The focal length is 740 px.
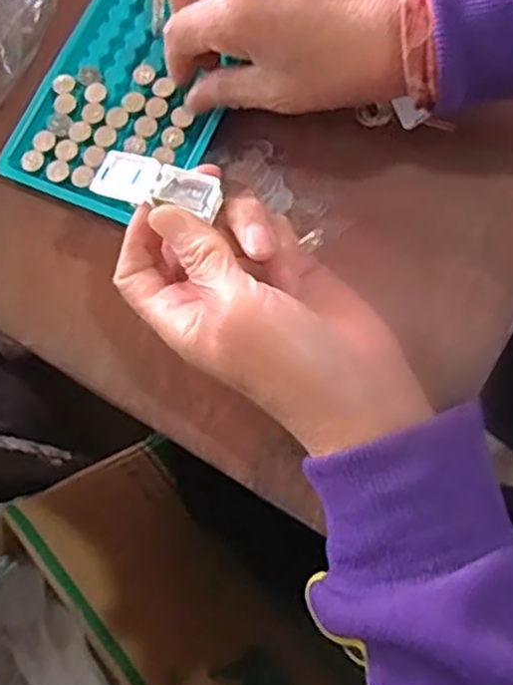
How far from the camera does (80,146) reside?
1.198 ft

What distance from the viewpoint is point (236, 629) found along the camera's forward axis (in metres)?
0.593

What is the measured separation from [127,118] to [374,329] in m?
0.173

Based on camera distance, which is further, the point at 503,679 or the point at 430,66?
the point at 430,66

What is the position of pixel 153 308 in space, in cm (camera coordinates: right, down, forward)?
(-4.2, -1.5, 30.6)

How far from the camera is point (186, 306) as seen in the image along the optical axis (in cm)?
29.6

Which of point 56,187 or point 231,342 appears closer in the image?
point 231,342

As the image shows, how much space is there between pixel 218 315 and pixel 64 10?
0.758ft

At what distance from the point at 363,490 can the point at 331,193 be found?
15.0cm

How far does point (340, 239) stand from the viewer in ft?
1.122

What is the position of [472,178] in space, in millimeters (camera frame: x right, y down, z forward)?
(103, -78, 339)

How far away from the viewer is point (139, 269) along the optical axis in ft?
1.024

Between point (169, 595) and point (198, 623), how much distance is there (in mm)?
30

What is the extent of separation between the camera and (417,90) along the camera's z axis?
0.280m

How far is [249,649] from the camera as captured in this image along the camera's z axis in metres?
0.588

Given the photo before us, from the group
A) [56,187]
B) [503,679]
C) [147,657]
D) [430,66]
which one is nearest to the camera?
[503,679]

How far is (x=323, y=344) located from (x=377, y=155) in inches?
5.05

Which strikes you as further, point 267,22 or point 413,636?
point 267,22

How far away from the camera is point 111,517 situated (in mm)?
604

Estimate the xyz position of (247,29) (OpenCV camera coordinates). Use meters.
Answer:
(-0.004, -0.125, 0.285)

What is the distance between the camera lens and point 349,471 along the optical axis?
26.6 cm

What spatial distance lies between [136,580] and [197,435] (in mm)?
296

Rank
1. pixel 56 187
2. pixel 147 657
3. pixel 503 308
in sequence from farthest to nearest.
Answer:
pixel 147 657, pixel 56 187, pixel 503 308
